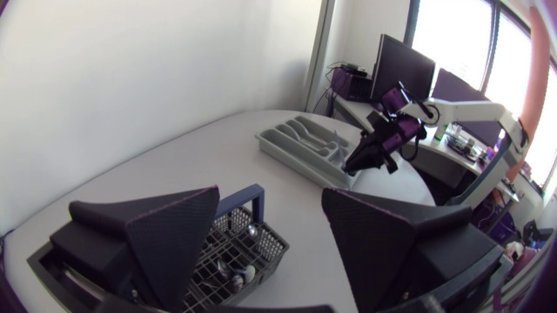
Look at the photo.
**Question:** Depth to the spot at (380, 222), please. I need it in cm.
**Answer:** That's 5.5 cm.

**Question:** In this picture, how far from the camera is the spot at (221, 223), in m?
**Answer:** Close to 0.305 m.

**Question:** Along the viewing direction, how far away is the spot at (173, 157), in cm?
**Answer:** Depth: 59.8 cm.

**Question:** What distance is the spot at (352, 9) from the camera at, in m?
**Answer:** Somewhere near 1.718 m.

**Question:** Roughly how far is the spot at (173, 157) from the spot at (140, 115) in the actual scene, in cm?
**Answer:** Straight line: 18.6 cm.

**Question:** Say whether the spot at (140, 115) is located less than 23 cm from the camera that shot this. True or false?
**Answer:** False.

